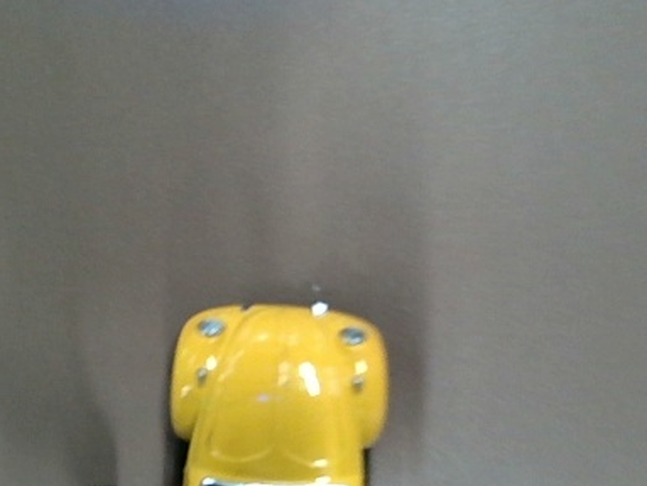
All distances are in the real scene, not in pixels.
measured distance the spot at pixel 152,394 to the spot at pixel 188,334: 0.9 in.
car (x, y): 274,468
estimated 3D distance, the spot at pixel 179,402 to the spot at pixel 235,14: 3.4 in.
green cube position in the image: Not visible.
